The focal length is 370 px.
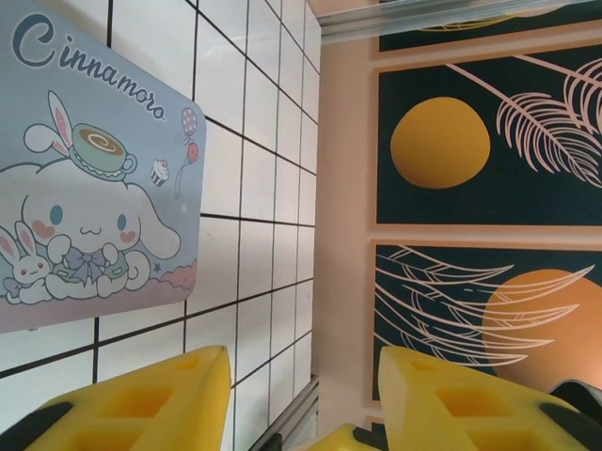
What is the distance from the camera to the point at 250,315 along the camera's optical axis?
48.0 cm

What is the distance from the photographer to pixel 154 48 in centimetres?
30.8

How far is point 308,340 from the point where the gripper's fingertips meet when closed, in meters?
0.634

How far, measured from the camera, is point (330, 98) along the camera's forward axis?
75.7cm

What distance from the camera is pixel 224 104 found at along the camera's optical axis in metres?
0.412

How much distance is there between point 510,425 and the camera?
0.190 ft

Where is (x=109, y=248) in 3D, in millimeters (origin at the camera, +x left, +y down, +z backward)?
(93, 10, -181)

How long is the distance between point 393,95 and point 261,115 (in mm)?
358

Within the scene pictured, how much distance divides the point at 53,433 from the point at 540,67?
817 mm

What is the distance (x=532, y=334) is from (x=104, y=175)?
0.713 metres

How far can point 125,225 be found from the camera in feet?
0.622

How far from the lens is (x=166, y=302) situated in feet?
0.722

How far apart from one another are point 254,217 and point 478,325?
46.7cm

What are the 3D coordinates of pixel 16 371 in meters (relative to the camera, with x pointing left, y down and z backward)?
(0.162, 0.083, -0.211)

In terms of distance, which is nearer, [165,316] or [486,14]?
[165,316]

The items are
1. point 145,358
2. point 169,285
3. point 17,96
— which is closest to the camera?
point 17,96

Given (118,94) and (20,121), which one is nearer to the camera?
(20,121)

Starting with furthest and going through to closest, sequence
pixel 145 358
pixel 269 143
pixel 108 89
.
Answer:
1. pixel 269 143
2. pixel 145 358
3. pixel 108 89

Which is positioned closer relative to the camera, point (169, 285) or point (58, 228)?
point (58, 228)

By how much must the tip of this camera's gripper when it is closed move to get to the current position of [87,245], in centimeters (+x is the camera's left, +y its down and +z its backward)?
(9.8, -2.6, -7.5)

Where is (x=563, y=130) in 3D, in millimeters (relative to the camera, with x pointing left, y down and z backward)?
(-456, -168, -634)

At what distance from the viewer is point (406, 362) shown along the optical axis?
80mm

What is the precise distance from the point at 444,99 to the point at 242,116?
1.460 feet

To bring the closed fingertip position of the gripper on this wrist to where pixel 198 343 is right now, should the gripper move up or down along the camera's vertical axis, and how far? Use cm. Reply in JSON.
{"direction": "down", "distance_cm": 8.3}

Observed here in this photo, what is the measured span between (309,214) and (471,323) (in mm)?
357

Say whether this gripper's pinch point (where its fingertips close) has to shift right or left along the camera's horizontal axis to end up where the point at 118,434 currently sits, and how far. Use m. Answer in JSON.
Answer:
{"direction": "left", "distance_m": 0.030}

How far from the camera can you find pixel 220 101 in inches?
15.89
